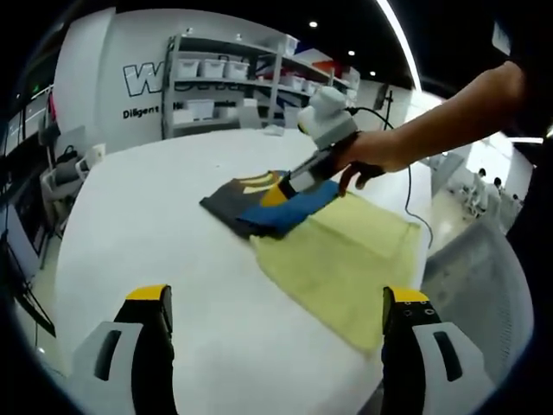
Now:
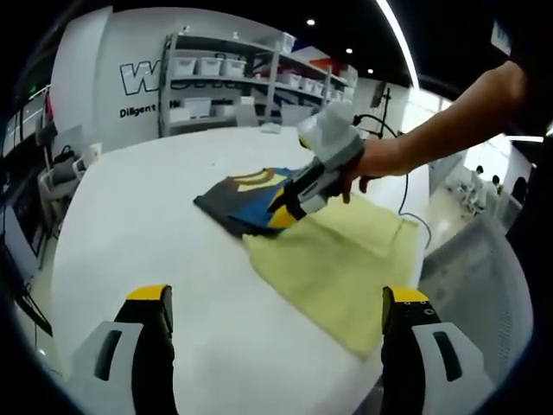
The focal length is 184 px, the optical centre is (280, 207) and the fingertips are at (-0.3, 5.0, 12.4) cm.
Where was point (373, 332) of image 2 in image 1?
[376, 331]
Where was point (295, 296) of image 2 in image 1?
[301, 296]
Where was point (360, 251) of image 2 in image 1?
[364, 252]
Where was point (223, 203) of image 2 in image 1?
[229, 205]
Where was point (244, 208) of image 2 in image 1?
[250, 210]
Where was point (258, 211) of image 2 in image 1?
[264, 212]
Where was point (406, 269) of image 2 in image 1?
[408, 270]
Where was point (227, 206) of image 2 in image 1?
[233, 207]
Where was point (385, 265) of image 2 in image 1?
[388, 266]
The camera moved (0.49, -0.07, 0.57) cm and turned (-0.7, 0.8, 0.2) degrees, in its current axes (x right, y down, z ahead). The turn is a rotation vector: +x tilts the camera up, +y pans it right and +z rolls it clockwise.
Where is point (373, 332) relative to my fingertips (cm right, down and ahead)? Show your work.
In image 1: (376, 331)
Lens distortion: too large to triangulate
Depth ≈ 15.8 cm
Right of the camera ≈ 11.0 cm
Down from the camera ≈ 14.8 cm
From the fingertips = (right, down, depth) - fingertips = (11.0, 14.8, 15.8) - (-0.3, 5.0, 12.4) = (11.3, 9.8, 3.4) cm
Between the fingers? no
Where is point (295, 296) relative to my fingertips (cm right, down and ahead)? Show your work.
In image 1: (301, 296)
Lens distortion: small
With the camera's turn undone = (301, 296) rotated by (0.7, -0.8, -0.2) degrees = (299, 293)
Shift in x = 299 - 295 = 4 px, too small to triangulate
Depth ≈ 20.1 cm
Right of the camera ≈ 1.9 cm
Down from the camera ≈ 10.7 cm
From the fingertips = (right, down, depth) - fingertips = (1.9, 10.7, 20.1) - (-0.3, 5.0, 12.4) = (2.2, 5.7, 7.7) cm
Between the fingers? no
